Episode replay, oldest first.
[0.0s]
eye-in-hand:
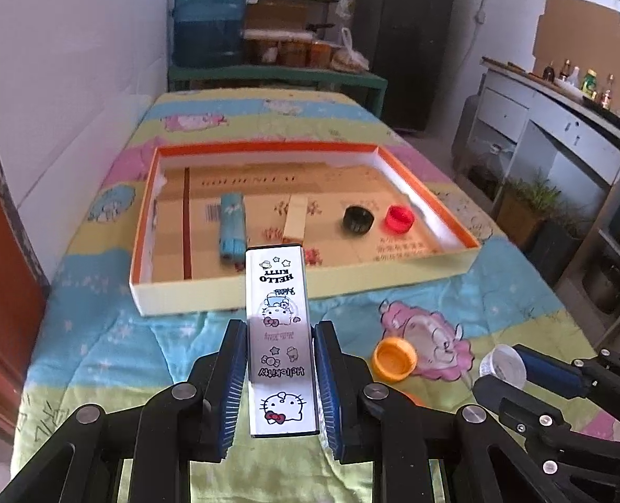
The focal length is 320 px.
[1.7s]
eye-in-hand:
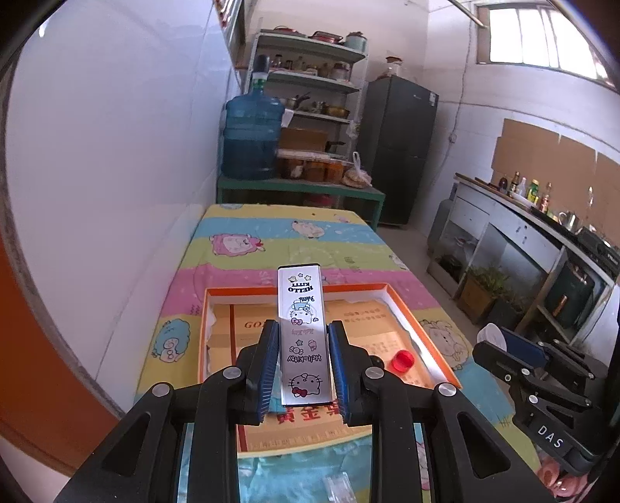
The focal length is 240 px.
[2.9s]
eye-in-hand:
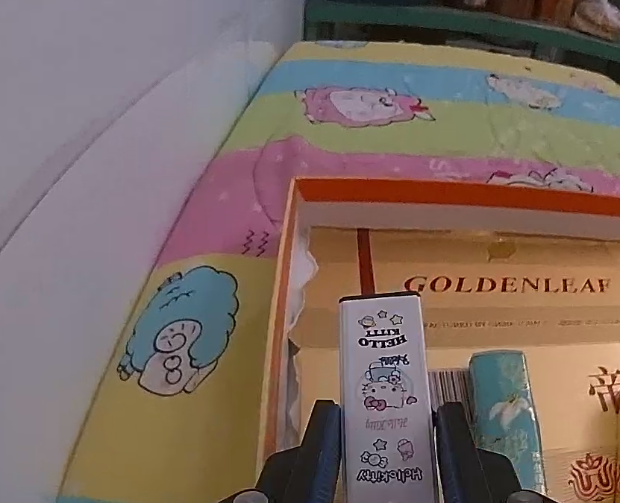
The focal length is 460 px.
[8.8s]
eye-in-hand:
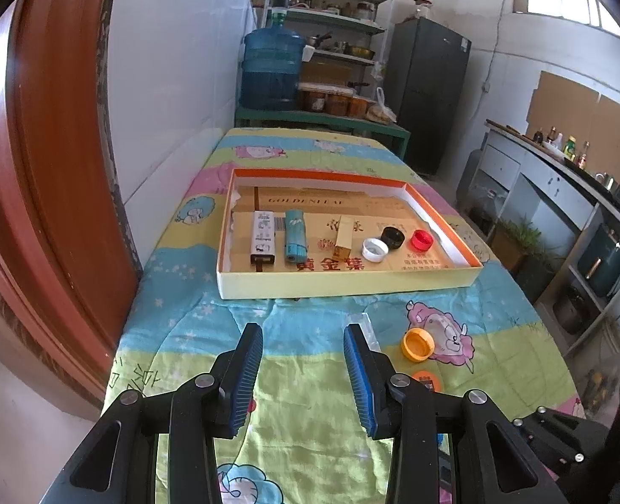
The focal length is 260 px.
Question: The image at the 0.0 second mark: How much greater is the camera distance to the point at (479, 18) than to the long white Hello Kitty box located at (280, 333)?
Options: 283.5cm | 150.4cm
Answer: 150.4cm

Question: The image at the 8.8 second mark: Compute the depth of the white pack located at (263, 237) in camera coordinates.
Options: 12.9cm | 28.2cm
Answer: 28.2cm

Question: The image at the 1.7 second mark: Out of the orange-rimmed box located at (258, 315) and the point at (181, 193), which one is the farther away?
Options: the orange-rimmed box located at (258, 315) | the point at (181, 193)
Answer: the point at (181, 193)

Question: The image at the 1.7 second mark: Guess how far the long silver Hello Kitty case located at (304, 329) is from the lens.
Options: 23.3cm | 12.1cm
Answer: 12.1cm

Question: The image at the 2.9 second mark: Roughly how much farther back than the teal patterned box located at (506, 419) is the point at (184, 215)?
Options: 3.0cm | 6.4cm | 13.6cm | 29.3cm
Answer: 13.6cm

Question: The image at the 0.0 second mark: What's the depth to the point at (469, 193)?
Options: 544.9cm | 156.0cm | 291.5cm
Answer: 156.0cm

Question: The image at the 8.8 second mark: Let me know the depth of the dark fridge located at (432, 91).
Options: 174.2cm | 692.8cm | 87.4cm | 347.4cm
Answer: 174.2cm

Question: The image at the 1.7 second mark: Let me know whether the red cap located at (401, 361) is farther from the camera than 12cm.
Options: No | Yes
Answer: Yes

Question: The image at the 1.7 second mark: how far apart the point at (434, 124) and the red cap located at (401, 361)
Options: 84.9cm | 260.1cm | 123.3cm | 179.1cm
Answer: 260.1cm

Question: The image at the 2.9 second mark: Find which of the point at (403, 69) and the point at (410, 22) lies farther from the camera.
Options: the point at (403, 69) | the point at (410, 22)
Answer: the point at (410, 22)

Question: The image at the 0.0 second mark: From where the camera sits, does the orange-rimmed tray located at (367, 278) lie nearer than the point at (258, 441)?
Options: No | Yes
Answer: No

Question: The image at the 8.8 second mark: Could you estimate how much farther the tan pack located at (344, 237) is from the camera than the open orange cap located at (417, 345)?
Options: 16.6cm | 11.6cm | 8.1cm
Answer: 8.1cm

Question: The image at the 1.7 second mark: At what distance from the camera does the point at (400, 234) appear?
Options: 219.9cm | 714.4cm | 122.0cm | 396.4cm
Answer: 219.9cm

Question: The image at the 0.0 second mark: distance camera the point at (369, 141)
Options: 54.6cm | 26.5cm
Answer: 54.6cm

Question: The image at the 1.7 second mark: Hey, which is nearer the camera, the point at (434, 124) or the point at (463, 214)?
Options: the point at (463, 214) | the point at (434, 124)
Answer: the point at (463, 214)

